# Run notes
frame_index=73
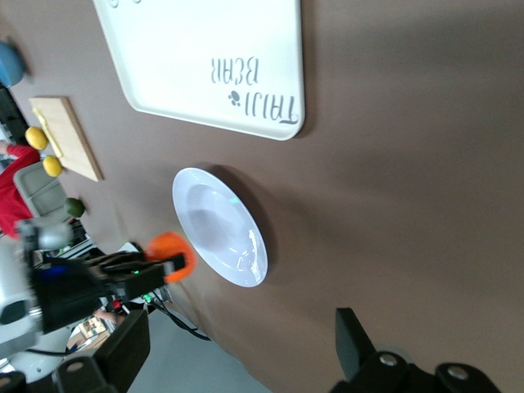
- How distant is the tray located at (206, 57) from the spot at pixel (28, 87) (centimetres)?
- About 94.7cm, straight-line.
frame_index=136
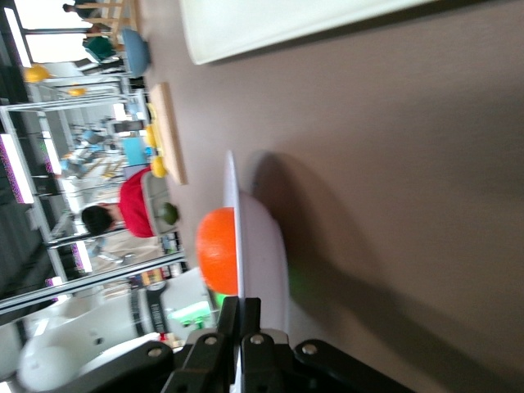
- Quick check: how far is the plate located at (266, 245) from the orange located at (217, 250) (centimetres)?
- 4.8cm
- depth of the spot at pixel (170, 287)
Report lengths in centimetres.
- About 77.0cm from the camera.
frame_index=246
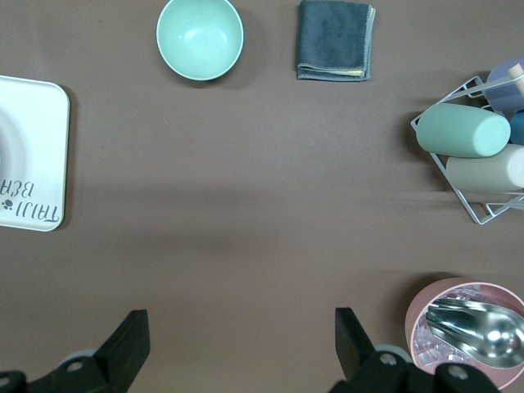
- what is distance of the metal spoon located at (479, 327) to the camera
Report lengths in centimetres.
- The camera is 52.2cm from the metal spoon located at (479, 327).
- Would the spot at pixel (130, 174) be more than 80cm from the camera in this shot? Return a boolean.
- false
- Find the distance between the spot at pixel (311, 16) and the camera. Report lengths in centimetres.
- Somewhere near 51.8cm.
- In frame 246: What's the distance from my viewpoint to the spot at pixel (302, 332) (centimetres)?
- Approximately 60.2cm.
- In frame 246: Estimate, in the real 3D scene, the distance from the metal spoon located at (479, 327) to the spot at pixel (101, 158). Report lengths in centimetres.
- approx 71.4cm
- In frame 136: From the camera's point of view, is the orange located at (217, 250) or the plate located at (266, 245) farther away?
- The orange is the more distant one.
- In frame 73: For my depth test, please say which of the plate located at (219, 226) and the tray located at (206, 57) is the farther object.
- The plate is more distant.
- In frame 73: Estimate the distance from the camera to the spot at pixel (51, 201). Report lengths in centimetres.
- Maybe 188.6cm.
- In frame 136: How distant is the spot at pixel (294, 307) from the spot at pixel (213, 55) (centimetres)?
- Roughly 24.3cm in a straight line.
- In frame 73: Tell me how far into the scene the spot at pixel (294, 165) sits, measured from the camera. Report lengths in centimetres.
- That's 37.5cm.
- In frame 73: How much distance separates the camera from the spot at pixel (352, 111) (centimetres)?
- The depth is 29.3cm.
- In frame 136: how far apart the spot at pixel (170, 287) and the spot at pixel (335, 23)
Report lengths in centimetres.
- Around 74.9cm.
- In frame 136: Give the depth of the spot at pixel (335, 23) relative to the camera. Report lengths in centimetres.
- Maybe 12.7cm.
